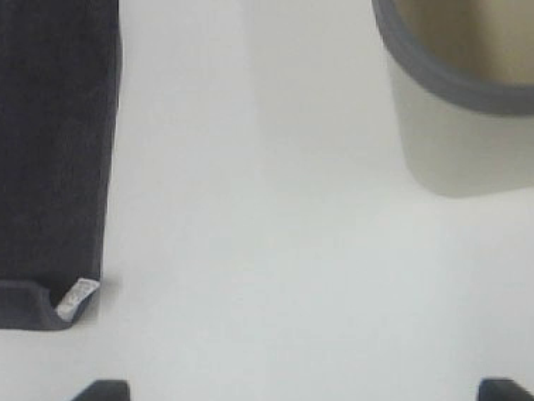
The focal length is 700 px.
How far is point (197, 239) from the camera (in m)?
0.449
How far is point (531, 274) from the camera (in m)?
0.421
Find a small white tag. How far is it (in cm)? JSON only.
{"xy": [78, 295], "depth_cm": 43.7}
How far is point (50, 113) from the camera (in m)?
0.475
